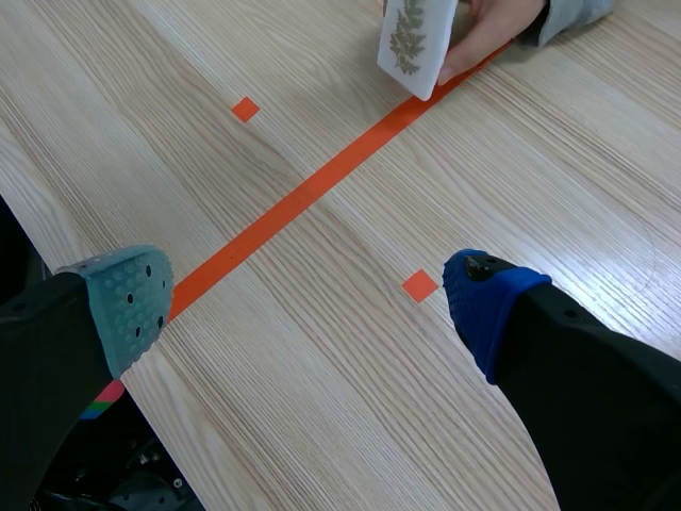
Question: What is the depth value of the spot at pixel [335, 118]? Answer in cm. Leave out the unit.
Answer: 36.2

Question: What is the depth value of the spot at pixel [467, 401]? Answer in cm. Leave out the unit.
Answer: 28.4

Question: What is the depth value of the spot at pixel [439, 299]? Answer in cm. Leave out the unit.
Answer: 30.7

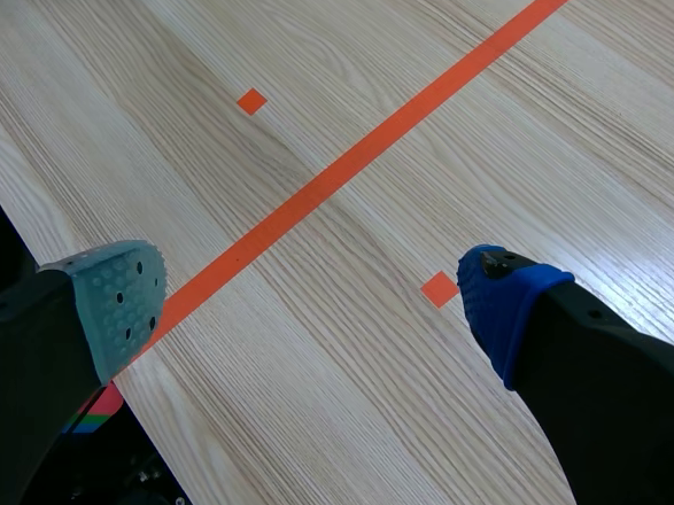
Question: What is the depth value of the spot at pixel [49, 281]? Answer in cm. Leave out the unit.
Answer: 9.1

Question: What is the depth value of the spot at pixel [35, 448]? Answer in cm. Leave out the unit.
Answer: 8.5

Question: What is the depth value of the spot at pixel [602, 466]? Answer in cm. Leave out the unit.
Answer: 7.5

